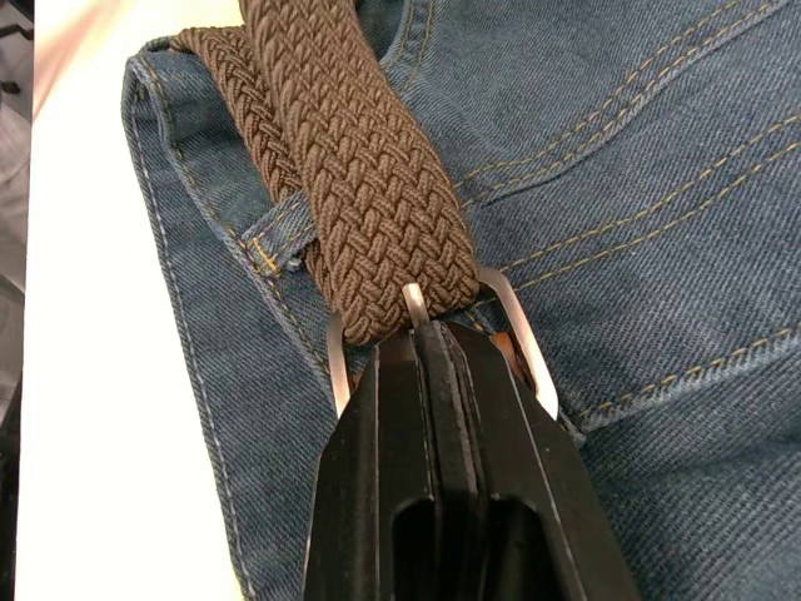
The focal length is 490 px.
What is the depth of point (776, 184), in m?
0.09
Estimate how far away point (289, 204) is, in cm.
11.1
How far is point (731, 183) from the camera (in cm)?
10.0
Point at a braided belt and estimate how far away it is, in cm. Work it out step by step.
Location: (327, 130)
Endpoints: (273, 198), (412, 116)
Size in pixels = sqrt((412 - 273)**2 + (198 - 116)**2) = 161 px
Physical size ~ 3.7 cm
Depth = focal length * physical size / size in pixels = 490 * 3.7 / 161 = 11.3 cm
